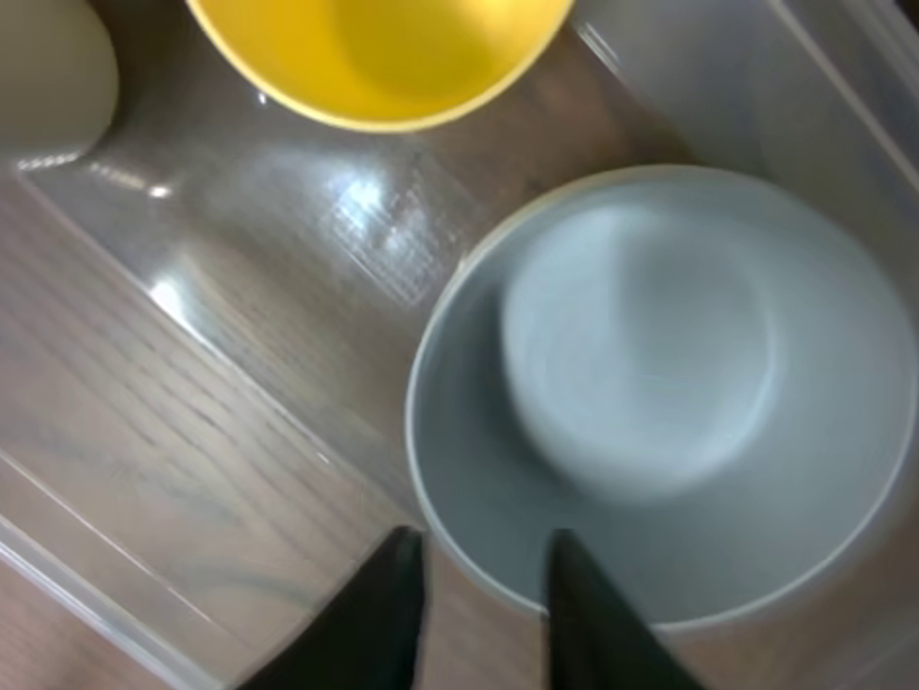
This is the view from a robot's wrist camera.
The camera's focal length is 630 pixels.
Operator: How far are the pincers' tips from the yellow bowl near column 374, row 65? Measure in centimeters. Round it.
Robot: I estimate 15 cm.
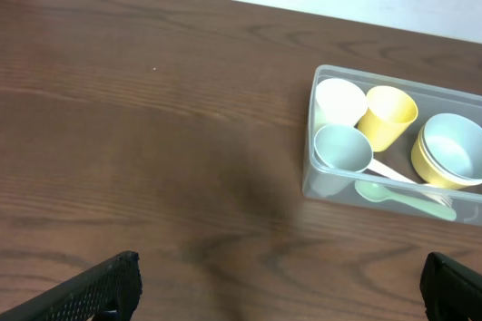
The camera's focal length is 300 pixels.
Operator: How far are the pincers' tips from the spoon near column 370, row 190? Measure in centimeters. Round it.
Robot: I estimate 30 cm.
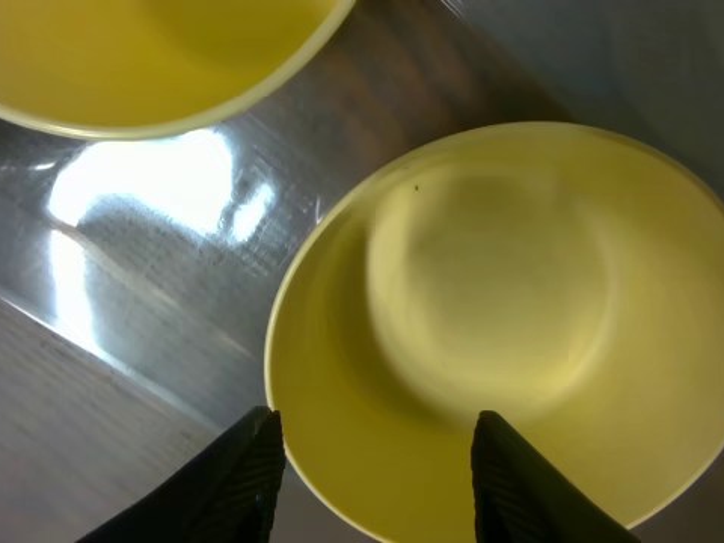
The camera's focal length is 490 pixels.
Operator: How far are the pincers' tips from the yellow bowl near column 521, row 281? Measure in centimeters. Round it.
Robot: I estimate 9 cm.
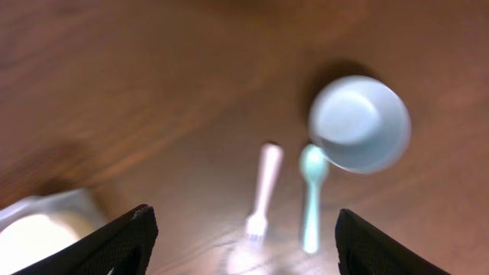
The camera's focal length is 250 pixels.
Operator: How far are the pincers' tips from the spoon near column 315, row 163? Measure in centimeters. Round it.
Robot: I estimate 29 cm.
